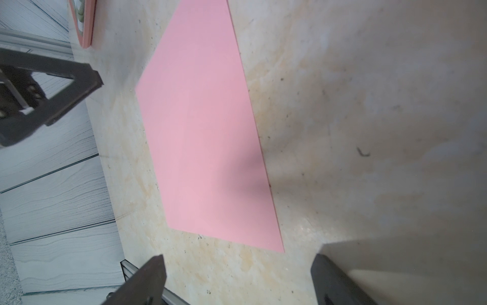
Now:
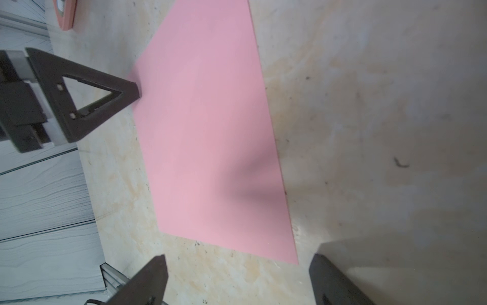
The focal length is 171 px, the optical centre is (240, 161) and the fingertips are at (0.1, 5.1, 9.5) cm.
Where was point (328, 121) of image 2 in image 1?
[301, 117]
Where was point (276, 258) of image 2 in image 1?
[266, 247]
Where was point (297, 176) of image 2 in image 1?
[278, 169]
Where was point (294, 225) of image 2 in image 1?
[279, 215]
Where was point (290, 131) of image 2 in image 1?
[271, 128]
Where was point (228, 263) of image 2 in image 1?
[226, 254]
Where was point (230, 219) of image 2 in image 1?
[226, 213]
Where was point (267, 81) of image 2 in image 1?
[249, 84]
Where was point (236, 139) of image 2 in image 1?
[227, 139]
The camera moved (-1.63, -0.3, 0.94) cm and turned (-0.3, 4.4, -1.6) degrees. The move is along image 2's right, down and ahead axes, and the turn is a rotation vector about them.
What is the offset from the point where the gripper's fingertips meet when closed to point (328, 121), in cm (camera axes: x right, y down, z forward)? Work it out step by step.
Same point in image 1: (301, 117)
Lens distortion: small
Corrected for the turn = (301, 117) rotated by (0.3, -4.4, 1.6) degrees = (288, 119)
Disparity in x = 288 - 328 = -40 px
Pixels from centre = 288 - 240 = 48 px
Depth = (focal length × move right - pixels from centre × move ahead) / disparity = (171 × (-1.63) - 48 × 0.94) / (-40) = (-278.73 - 45.12) / (-40) = -323.85 / (-40) = 8.1 cm
Right of the camera = (x - centre x) × depth / focal length = (328 - 240) × 8.1 / 171 = 4.2 cm
Down from the camera = (y - centre y) × depth / focal length = (121 - 161) × 8.1 / 171 = -1.9 cm
Offset = (right, down, depth) - fingertips = (4.2, -1.9, 8.1) - (0.1, 5.1, 9.5) = (4.1, -7.0, -1.4) cm
Would the fingertips close on that exact spot? no
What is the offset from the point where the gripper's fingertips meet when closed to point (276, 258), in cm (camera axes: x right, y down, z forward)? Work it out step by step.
Same point in image 1: (266, 247)
Lens distortion: small
Corrected for the turn = (266, 247) rotated by (0.3, -4.4, 1.6) degrees = (250, 246)
Disparity in x = 250 - 276 = -26 px
Pixels from centre = 250 - 240 = 10 px
Depth = (focal length × move right - pixels from centre × move ahead) / disparity = (171 × (-1.63) - 10 × 0.94) / (-26) = (-278.73 - 9.4) / (-26) = -288.13 / (-26) = 11.1 cm
Right of the camera ≈ 2.4 cm
Down from the camera ≈ 5.9 cm
Offset = (right, down, depth) - fingertips = (2.4, 5.9, 11.1) - (0.1, 5.1, 9.5) = (2.3, 0.8, 1.6) cm
Would the fingertips close on that exact spot? maybe
